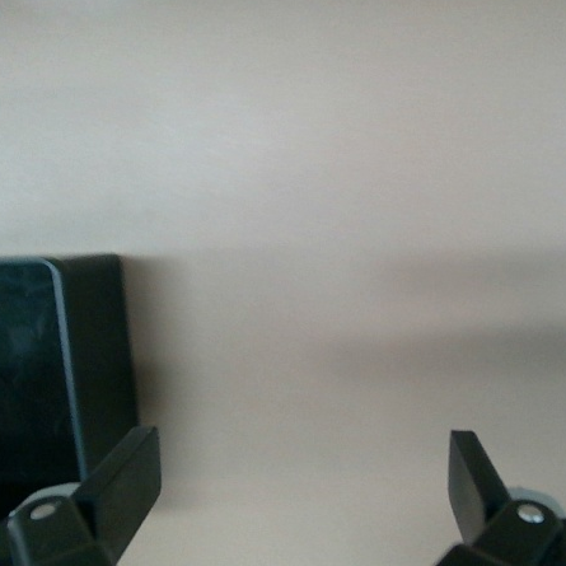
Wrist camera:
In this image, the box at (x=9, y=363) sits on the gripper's left.
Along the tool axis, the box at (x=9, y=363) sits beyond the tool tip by 11.9 inches.
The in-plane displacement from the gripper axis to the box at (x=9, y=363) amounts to 12.1 inches to the left and 2.8 inches down.
